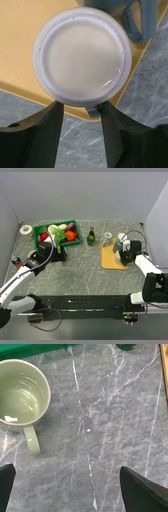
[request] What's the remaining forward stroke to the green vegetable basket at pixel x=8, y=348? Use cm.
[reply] 19.5
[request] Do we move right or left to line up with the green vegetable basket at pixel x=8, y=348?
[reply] left
